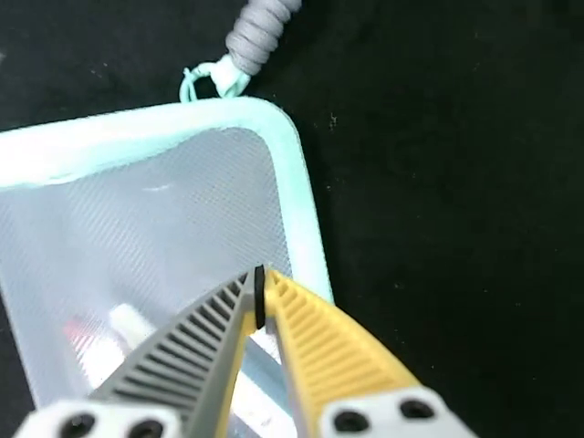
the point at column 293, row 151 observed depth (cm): 16.0
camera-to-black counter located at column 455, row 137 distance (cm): 17.0
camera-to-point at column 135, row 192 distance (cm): 17.6
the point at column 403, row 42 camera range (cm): 16.7
